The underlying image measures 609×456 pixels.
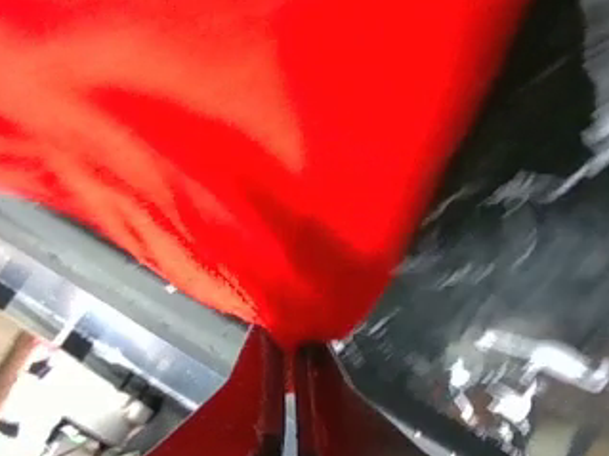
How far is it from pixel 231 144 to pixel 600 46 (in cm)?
5.8

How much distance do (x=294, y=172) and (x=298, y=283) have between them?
0.082 feet

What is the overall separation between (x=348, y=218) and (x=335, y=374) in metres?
0.024

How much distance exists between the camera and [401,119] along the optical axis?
85 mm

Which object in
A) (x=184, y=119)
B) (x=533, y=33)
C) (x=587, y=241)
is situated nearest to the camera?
(x=533, y=33)

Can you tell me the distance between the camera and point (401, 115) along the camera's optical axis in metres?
0.084

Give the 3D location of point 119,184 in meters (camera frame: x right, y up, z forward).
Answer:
(-0.035, 0.008, 0.143)

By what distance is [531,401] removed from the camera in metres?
0.152

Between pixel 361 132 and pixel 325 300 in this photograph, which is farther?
pixel 325 300

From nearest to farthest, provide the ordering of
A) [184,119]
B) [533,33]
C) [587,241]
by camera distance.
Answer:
[533,33]
[587,241]
[184,119]

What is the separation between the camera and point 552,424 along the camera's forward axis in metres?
0.157

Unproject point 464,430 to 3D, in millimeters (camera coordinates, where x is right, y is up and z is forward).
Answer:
(44, -55, 203)

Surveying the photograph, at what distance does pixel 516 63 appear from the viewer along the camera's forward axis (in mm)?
70

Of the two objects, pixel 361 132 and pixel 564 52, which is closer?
pixel 564 52

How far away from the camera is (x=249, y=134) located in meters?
0.104

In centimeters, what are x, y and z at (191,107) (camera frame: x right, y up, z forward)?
(-1.6, 1.7, 10.7)

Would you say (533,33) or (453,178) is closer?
(533,33)

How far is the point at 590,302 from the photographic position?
0.102 meters

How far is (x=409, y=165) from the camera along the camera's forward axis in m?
0.092

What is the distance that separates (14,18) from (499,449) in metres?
0.158

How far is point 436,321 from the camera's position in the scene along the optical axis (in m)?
0.143

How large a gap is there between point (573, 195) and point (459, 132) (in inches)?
0.57
